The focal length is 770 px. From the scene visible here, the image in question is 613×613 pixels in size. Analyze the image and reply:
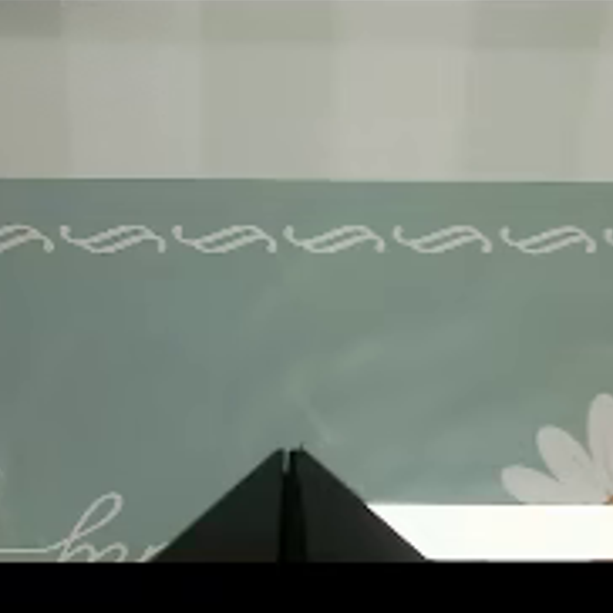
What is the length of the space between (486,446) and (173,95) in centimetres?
17.4

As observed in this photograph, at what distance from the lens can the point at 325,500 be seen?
15.9cm

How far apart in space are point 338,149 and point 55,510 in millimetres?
169

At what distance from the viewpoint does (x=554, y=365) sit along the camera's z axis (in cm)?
29.2

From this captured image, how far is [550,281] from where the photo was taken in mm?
281

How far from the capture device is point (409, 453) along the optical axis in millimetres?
297

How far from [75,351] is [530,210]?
0.544ft

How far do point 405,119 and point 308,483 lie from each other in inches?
5.39

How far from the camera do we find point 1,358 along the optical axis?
0.265 m

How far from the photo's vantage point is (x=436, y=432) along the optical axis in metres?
0.295

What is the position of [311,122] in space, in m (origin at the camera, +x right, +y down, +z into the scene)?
(0.002, -0.060, 0.253)

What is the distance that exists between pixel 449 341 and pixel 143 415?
0.115 m

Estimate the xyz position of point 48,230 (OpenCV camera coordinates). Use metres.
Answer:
(-0.085, -0.025, 0.253)

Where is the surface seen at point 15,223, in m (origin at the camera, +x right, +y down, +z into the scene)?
(-0.096, -0.027, 0.251)

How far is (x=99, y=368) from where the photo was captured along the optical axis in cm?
27.1

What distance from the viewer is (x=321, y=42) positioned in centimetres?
24.5

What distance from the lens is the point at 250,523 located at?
0.481 ft

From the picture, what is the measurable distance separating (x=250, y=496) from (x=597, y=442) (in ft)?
0.629
